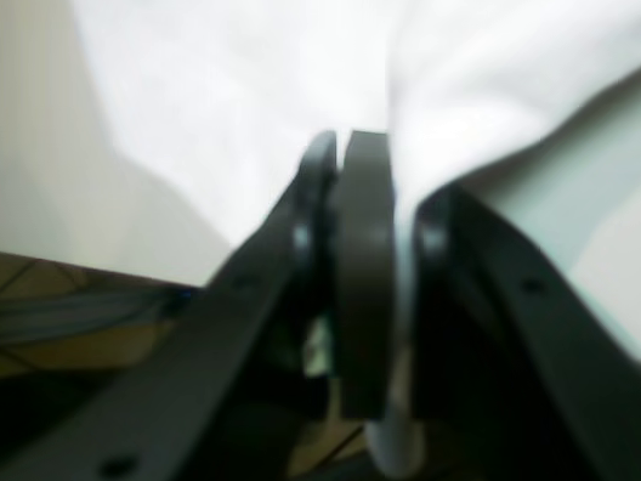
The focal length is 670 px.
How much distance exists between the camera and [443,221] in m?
0.097

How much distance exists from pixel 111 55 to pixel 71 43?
40 millimetres

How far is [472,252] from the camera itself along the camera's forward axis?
3.54 inches

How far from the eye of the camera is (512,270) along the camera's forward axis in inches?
3.35

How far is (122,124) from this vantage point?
0.213 meters

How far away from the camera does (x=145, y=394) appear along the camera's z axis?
69 millimetres

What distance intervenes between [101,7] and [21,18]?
74 mm

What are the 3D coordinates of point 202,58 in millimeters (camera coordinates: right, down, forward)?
(-32, -50, 188)

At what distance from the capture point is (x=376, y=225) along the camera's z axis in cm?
9.2

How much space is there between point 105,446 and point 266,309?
2.5 centimetres

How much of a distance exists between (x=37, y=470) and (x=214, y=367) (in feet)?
0.062

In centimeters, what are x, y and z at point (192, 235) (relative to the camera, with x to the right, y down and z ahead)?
(-3.6, -0.2, 19.5)

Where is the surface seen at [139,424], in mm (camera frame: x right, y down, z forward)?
(-17, 17, 65)

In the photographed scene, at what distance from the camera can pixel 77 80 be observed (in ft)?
0.801

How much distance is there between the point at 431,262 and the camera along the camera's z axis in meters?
0.094

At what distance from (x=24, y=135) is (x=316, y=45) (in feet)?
0.534

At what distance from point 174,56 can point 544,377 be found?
0.159 meters

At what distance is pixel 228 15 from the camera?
179mm
